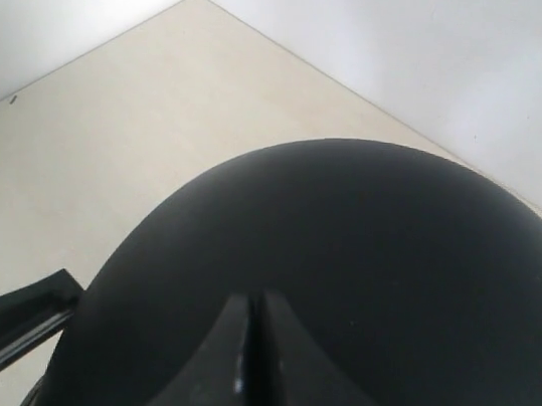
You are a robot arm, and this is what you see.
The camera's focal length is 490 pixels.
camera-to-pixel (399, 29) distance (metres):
0.59
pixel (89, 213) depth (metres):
0.65
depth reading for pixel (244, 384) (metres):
0.08
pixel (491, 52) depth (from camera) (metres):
0.51
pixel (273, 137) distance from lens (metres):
0.70
